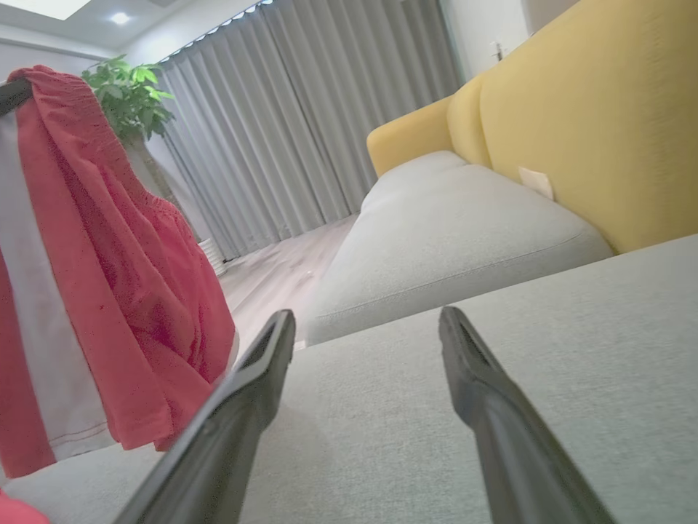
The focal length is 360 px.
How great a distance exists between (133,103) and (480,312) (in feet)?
11.700

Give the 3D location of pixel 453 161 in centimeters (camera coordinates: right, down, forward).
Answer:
(54.0, -51.9, 188.0)

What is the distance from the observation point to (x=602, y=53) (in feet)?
1.596

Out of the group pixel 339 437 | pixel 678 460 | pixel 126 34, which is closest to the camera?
pixel 678 460

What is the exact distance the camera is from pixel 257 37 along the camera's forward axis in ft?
11.536

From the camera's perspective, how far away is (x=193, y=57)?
3.656 meters

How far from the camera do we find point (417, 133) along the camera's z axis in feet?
8.963

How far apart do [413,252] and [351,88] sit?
3279mm

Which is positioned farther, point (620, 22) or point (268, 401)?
point (620, 22)

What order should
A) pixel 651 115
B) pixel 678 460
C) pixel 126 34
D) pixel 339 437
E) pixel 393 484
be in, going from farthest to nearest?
pixel 126 34, pixel 651 115, pixel 339 437, pixel 393 484, pixel 678 460

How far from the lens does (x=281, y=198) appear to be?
13.083 feet

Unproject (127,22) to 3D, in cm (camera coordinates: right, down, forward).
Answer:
(-197.4, -213.6, 333.8)

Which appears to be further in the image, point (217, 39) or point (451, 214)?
point (217, 39)

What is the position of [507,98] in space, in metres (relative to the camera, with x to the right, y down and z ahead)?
(0.439, -0.451, 1.005)

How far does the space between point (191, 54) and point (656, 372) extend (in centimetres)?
437.7

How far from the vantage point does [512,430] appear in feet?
0.209

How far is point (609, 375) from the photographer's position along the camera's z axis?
22.5 cm

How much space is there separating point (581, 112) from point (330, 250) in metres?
2.182

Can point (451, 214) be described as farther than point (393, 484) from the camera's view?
Yes

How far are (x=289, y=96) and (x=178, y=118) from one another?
1.210 meters

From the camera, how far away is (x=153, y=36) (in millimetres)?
3598

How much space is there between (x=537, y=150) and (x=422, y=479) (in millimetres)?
851

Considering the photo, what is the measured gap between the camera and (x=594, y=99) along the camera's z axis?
52.9 centimetres
